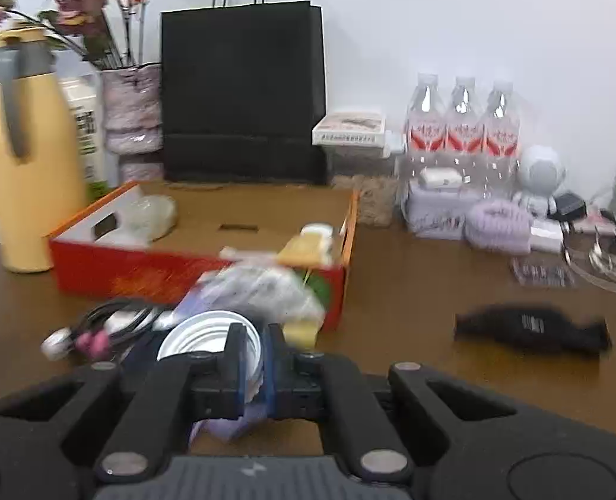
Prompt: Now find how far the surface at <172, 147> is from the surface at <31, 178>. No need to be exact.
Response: Approximately 26 centimeters

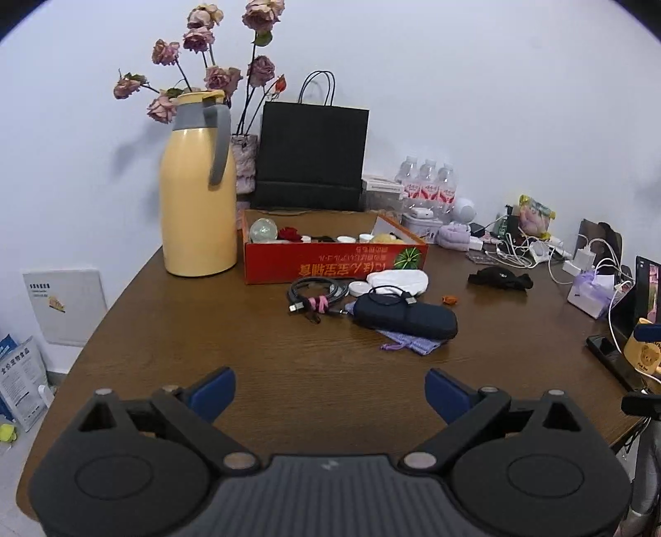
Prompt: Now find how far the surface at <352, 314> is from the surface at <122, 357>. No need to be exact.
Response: Approximately 31 centimeters

